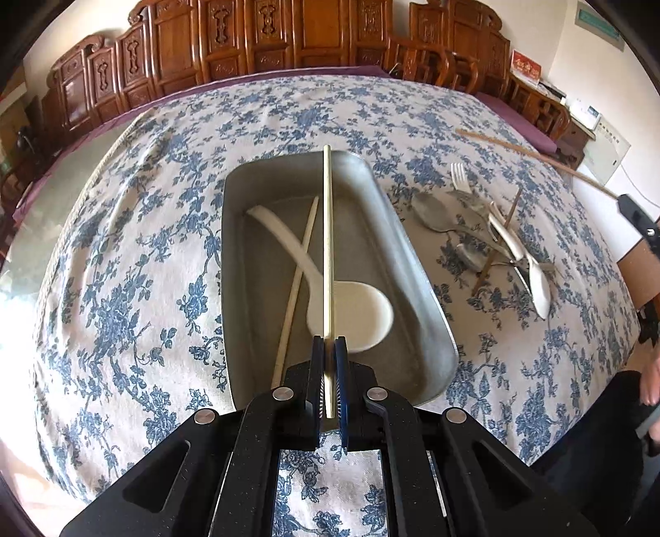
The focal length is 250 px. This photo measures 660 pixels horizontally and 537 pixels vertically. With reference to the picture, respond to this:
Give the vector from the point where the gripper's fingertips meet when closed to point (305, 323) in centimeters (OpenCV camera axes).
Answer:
(-1.8, -0.4, 5.6)

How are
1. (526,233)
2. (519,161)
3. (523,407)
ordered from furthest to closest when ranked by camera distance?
(519,161)
(526,233)
(523,407)

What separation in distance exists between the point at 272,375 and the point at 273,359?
11 millimetres

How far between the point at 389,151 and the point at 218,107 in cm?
36.4

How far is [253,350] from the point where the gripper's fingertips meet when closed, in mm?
70

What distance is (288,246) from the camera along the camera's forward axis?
0.696ft

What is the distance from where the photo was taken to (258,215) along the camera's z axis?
0.741ft

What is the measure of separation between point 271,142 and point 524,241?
1.178 ft

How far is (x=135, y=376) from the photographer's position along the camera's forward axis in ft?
0.50

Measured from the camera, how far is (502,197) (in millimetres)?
283

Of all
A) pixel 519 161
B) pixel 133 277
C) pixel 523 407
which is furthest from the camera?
pixel 519 161

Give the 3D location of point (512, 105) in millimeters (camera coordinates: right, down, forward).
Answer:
(1100, -1056, 941)

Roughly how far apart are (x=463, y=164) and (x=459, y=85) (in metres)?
0.74

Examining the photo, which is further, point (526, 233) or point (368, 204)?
point (526, 233)

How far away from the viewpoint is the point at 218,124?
1.130ft

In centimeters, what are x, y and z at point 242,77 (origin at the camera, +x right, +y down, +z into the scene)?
(-38.9, -91.1, 81.6)

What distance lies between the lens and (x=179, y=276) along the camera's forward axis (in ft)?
0.66

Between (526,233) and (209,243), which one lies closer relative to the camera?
(209,243)

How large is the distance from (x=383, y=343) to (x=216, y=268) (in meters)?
0.15

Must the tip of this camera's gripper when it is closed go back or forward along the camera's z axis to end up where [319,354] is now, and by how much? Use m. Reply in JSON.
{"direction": "back", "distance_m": 0.025}

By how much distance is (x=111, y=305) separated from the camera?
0.18 m

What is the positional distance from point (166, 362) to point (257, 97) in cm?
50.1

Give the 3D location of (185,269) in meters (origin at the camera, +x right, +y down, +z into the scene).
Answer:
(-0.131, -0.010, 0.205)

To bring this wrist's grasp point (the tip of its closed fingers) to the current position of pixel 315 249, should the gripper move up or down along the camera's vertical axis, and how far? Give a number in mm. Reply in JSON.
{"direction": "up", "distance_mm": 62}

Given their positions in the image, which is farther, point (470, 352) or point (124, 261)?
point (124, 261)

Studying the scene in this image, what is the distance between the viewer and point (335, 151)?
206 mm

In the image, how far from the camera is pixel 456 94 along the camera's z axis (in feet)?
1.74
